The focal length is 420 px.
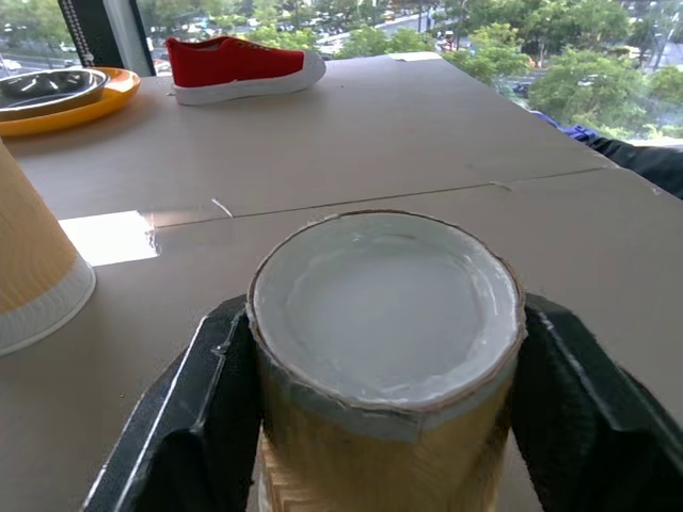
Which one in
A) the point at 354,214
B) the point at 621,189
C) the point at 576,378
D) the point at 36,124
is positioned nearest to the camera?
the point at 576,378

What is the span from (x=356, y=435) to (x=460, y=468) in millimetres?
20

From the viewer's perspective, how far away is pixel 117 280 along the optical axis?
0.721 feet

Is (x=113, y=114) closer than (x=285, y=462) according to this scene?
No

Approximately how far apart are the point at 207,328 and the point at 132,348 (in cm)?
12.7

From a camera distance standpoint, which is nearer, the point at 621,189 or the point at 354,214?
the point at 354,214

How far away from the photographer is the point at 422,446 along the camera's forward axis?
6.5cm

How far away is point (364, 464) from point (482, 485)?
2.6 centimetres

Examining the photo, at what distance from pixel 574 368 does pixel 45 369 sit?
195mm

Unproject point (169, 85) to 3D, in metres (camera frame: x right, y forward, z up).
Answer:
(-0.203, 0.518, 0.211)

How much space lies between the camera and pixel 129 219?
0.271 metres

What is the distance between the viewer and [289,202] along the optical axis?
272mm

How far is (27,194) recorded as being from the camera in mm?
188

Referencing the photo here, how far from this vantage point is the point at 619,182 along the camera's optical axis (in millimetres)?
259

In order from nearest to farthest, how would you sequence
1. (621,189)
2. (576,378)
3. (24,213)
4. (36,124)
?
(576,378)
(24,213)
(621,189)
(36,124)

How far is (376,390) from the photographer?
0.065 metres

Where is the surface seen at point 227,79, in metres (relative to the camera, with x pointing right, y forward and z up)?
(-0.117, 0.461, 0.194)

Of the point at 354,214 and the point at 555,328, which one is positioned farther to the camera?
the point at 354,214

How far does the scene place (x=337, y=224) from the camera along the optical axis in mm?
90

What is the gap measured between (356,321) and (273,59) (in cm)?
46.3

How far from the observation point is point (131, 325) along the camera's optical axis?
0.630ft

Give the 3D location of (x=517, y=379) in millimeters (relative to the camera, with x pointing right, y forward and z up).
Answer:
(34, 78, -23)

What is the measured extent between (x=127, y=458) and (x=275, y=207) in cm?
21.8
